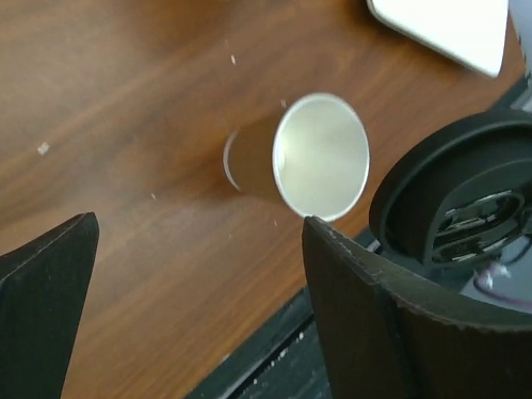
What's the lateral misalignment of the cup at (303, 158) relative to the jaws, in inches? My estimate is 3.0 in to the right.
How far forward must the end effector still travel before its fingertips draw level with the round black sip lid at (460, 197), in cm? Roughly 1.6 cm ahead of the tips.
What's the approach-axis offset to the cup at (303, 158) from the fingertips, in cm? 14.7 cm more.
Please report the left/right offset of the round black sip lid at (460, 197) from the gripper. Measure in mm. Estimate: 104 mm to the right.
